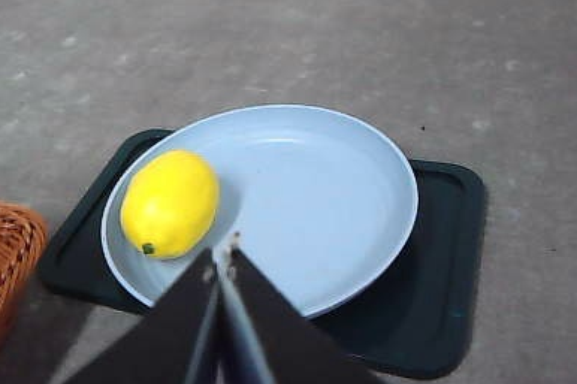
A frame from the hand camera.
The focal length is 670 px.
**the yellow lemon at (168, 212) broader than 0.03 m**
yes

**Calculate the distance from the light blue plate at (317, 196) to the yellow lemon at (168, 212). Give it in m. Just the number.**
0.106

